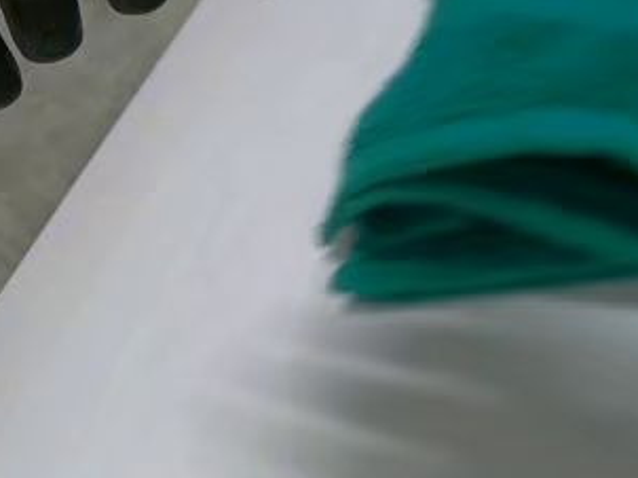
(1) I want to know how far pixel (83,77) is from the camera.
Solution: The depth is 68.5 centimetres.
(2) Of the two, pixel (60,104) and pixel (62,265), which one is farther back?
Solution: pixel (60,104)
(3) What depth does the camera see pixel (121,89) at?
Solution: 70.4 centimetres or so.
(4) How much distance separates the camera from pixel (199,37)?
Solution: Roughly 65.7 centimetres from the viewpoint.
